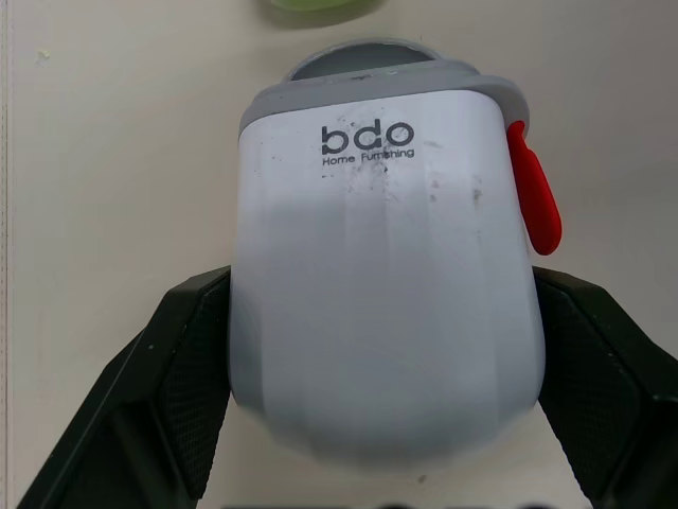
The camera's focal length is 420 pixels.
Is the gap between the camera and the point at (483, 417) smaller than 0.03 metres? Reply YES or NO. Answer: NO
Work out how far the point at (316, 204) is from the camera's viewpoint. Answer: 0.080 metres
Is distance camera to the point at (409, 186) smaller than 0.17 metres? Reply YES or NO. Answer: YES
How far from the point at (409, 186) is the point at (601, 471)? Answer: 0.056 metres
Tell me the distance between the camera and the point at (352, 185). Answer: 0.079 metres
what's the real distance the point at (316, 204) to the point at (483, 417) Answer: 0.048 metres
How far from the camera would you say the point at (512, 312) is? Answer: 0.072 metres
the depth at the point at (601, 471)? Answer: 0.065 metres
